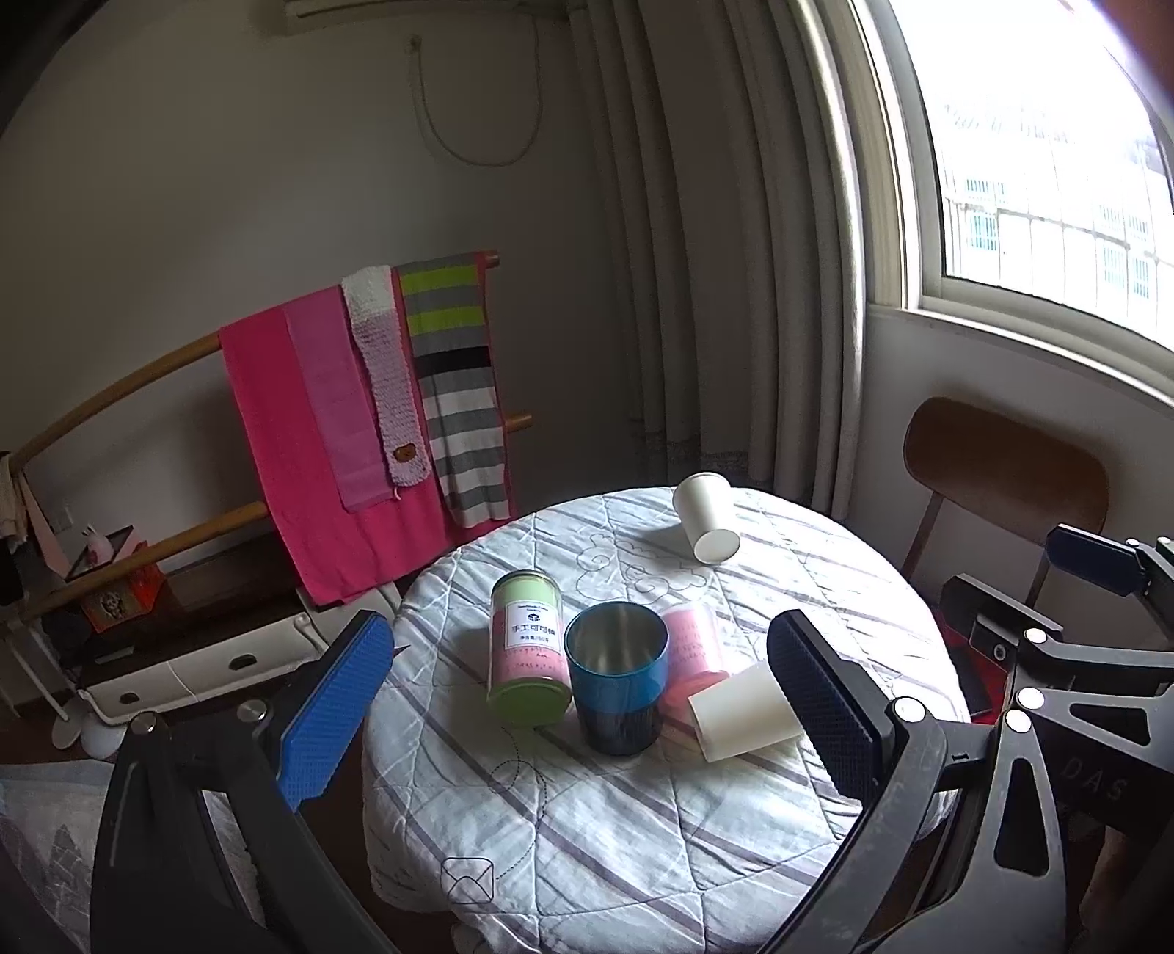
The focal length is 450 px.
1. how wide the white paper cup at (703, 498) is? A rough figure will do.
roughly 62 millimeters
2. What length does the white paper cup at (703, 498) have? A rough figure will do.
roughly 107 millimeters
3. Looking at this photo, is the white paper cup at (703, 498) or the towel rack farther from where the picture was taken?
the towel rack
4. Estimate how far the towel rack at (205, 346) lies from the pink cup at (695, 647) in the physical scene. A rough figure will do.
roughly 1251 millimeters
